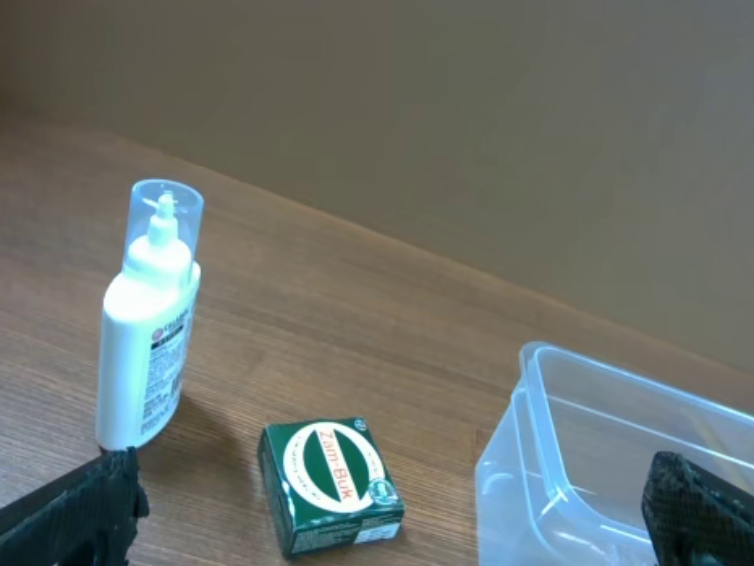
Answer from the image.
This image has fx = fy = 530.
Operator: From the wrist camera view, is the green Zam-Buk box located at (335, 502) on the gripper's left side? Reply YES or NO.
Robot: YES
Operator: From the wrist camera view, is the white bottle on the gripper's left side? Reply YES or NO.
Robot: YES
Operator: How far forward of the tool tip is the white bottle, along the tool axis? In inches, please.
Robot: about 5.3 inches
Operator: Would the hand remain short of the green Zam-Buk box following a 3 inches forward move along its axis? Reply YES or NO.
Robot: YES
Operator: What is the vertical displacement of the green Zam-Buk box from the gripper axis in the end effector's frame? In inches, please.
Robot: 5.3 inches down
